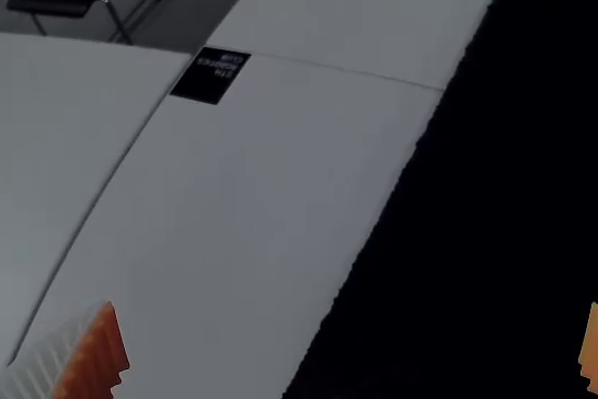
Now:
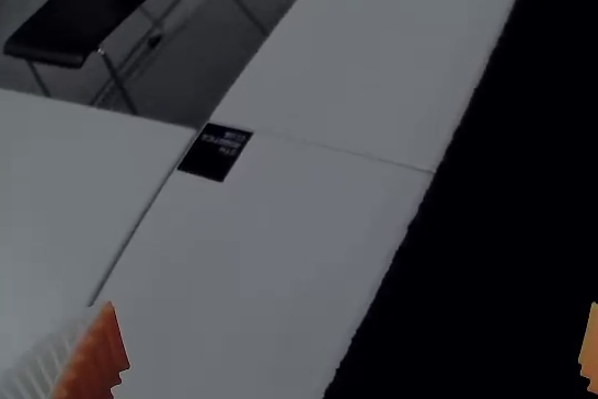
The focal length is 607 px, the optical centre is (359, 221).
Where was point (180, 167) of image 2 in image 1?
[172, 92]
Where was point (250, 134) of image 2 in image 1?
[247, 55]
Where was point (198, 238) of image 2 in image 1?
[189, 163]
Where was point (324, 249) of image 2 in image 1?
[323, 170]
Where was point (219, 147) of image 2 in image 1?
[215, 70]
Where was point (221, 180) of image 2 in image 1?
[216, 102]
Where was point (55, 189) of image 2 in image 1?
[45, 122]
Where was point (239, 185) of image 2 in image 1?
[234, 107]
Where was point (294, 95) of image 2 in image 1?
[294, 17]
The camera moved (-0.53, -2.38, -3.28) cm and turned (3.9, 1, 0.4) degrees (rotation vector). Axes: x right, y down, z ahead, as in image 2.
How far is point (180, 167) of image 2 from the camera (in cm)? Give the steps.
In image 1: (172, 92)
Lens distortion: too large to triangulate
Depth ≈ 46.1 cm
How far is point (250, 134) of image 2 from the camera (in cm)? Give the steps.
In image 1: (247, 55)
Lens distortion: too large to triangulate
Depth ≈ 46.0 cm
